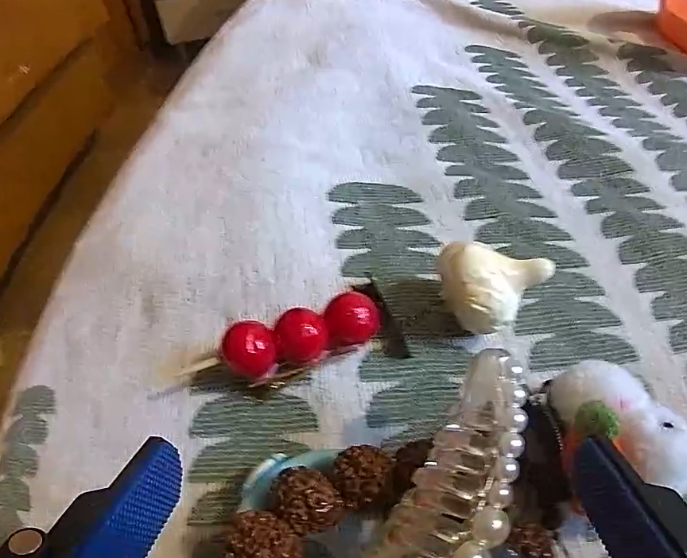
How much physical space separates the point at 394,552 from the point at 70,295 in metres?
0.22

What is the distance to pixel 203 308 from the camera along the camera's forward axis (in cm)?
19.8

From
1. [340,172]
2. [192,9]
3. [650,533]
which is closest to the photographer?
[650,533]

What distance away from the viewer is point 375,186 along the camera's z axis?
24.0 centimetres

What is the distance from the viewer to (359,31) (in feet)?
1.23

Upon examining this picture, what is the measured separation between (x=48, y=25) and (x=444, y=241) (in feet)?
3.16

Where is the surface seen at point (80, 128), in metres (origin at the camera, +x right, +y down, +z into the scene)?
(-0.616, -0.356, 0.997)

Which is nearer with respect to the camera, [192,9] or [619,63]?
[619,63]

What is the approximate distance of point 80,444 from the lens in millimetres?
166

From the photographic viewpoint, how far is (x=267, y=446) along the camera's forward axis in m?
0.15

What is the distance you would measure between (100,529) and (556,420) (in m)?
0.12

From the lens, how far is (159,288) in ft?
0.70

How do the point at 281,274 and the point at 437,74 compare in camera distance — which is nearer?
the point at 281,274

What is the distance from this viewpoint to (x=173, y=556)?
12.9cm

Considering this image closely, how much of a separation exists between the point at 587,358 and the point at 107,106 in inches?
49.78

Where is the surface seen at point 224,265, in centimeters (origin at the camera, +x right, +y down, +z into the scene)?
(-5.2, -0.6, 21.2)

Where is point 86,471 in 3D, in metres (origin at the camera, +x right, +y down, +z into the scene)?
(-0.098, 0.071, 0.157)

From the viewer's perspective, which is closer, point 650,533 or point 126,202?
point 650,533

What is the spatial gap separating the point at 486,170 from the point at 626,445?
17.1cm

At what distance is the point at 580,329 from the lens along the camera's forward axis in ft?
0.57

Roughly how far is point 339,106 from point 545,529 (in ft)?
0.84

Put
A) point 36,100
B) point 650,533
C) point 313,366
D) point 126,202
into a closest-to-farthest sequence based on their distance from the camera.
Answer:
point 650,533
point 313,366
point 126,202
point 36,100

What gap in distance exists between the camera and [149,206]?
26.1 centimetres
